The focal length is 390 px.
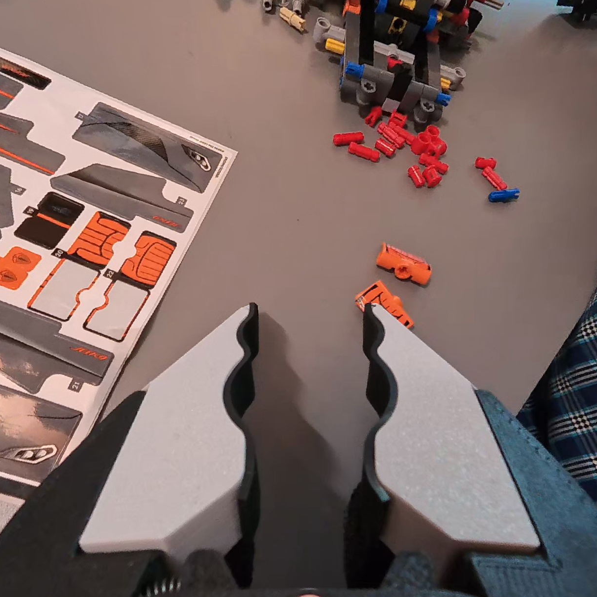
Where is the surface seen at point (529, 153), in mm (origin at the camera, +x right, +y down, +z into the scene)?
(133, -81, 236)

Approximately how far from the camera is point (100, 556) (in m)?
0.057

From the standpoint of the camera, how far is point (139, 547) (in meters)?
0.058

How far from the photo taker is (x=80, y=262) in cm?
15.3

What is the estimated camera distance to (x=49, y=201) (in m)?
0.162

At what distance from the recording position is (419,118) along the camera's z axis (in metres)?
0.213

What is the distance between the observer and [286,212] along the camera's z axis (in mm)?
184

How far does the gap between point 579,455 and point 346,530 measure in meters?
0.109

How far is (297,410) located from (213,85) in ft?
0.527

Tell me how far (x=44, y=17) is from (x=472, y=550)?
26.0 cm

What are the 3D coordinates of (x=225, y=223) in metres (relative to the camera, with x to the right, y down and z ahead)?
(-0.031, -0.030, 0.176)

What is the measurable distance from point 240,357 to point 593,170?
0.253m

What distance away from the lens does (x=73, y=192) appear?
0.545ft

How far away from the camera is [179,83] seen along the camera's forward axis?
7.97 inches

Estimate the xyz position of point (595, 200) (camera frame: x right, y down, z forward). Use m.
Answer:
(0.172, -0.054, 0.231)

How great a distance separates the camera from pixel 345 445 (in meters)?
0.144
